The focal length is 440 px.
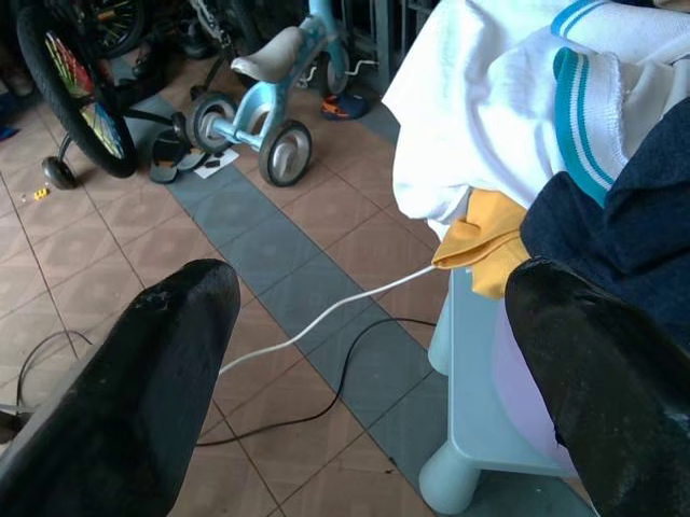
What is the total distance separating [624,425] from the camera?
62 millimetres

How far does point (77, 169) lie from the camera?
1.27m

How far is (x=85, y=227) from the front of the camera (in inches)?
44.87

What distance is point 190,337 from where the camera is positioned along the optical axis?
7.3 cm

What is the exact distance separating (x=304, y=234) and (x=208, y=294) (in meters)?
0.97

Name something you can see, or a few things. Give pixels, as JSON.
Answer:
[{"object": "white cable", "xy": [325, 312]}]

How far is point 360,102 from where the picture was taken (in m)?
1.24

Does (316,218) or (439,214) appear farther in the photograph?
(316,218)

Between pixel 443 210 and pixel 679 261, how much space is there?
0.520 ft

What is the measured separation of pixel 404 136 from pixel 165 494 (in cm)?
35.7

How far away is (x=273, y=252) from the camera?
1.03 metres

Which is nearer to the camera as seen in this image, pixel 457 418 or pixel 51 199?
pixel 457 418

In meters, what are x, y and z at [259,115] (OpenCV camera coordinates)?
(-0.233, -0.374, 1.157)

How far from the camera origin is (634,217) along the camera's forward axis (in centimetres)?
18.8

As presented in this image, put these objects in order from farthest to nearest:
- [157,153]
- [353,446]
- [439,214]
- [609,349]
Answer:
1. [157,153]
2. [353,446]
3. [439,214]
4. [609,349]

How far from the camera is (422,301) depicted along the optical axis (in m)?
0.94

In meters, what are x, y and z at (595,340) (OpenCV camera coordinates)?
(0.039, 0.013, 0.067)

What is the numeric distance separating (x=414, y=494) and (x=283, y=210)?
691 millimetres
